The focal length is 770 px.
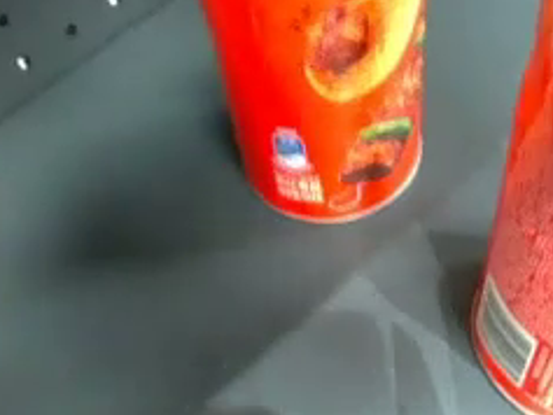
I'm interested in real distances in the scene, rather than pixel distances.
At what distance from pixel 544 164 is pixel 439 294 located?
114 millimetres

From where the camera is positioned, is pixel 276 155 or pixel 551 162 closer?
pixel 551 162

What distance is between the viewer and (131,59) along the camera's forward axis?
335mm

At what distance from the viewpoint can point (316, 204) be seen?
0.894ft

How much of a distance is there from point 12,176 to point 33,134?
0.072ft

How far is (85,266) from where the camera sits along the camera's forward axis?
0.28 m

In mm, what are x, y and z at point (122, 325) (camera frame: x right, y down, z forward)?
(-54, 41, 261)

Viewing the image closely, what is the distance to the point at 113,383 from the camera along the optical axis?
0.25m

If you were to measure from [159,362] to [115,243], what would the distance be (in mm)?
53

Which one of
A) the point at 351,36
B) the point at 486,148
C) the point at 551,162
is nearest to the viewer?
the point at 551,162

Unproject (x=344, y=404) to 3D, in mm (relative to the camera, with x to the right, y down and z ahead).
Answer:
(21, 62, 238)

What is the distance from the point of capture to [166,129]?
311 mm

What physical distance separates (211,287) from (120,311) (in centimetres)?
3.3

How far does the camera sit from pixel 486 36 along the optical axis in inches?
12.80

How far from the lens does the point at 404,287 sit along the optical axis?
26.1 centimetres

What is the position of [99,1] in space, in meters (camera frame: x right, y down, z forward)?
(-0.077, -0.089, 0.328)

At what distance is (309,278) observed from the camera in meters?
0.27

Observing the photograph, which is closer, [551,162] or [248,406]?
[551,162]

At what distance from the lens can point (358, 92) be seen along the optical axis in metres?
0.23

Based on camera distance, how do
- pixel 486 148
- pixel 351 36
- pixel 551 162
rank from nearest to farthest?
1. pixel 551 162
2. pixel 351 36
3. pixel 486 148

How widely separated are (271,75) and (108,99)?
4.78 inches

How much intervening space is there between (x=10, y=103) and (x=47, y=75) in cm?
2.0
